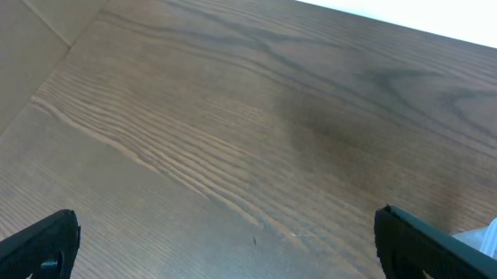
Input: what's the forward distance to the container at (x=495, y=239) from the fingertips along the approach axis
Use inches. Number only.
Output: 3.5
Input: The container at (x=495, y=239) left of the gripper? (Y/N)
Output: N
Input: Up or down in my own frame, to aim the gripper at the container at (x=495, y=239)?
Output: down
